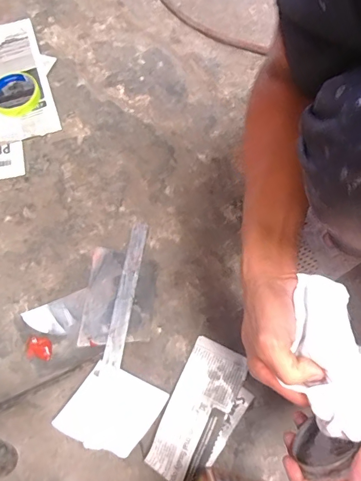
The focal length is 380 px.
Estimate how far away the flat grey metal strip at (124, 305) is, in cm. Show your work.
Endpoints: (141, 222), (110, 367)
True span ≈ 21.5 cm
Apparent span = √((141 - 110)² + (367 - 222)²) = 148 px
Depth = focal length · true span / apparent span = 380 · 21.5 / 148 = 55.2 cm
